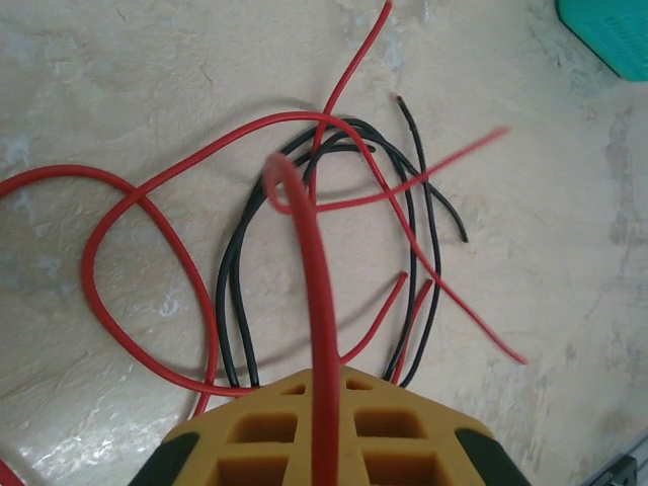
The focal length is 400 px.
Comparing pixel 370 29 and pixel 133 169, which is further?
pixel 370 29

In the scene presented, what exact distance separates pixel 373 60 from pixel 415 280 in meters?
0.114

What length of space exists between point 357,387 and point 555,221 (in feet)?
1.038

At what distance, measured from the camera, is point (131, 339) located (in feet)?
0.411

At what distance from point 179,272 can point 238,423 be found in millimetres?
78

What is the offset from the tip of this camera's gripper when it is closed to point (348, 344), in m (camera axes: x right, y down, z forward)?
(0.013, 0.015, 0.091)

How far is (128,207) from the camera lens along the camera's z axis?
0.124m

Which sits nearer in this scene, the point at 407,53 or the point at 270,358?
the point at 270,358

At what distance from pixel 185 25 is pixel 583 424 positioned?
454 millimetres

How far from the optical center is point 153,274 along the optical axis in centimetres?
13.0

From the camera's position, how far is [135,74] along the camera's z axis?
0.127 metres

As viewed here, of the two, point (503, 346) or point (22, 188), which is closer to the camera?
point (22, 188)

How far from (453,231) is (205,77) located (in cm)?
16.3

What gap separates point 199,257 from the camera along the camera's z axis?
0.140 metres

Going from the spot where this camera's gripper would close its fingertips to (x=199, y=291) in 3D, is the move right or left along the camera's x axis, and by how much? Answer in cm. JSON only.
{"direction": "left", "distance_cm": 4.3}

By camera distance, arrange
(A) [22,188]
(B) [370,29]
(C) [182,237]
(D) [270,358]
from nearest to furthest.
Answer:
(A) [22,188] < (C) [182,237] < (D) [270,358] < (B) [370,29]

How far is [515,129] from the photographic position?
28.6 cm

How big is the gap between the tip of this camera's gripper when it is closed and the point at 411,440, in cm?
3.6

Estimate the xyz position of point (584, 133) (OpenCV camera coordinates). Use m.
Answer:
(0.252, -0.102, 0.372)

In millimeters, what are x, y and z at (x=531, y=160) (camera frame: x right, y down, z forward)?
(162, -61, 301)

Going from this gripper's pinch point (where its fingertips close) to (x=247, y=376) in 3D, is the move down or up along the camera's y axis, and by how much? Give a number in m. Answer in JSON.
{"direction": "down", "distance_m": 0.018}

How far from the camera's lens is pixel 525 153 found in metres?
0.296

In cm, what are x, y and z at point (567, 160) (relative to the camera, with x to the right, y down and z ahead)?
(21.9, -7.1, 34.6)

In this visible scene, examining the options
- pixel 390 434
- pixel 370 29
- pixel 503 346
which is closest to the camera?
pixel 390 434

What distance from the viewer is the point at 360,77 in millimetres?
189

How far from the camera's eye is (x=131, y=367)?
126mm

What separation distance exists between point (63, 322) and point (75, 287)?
11 millimetres
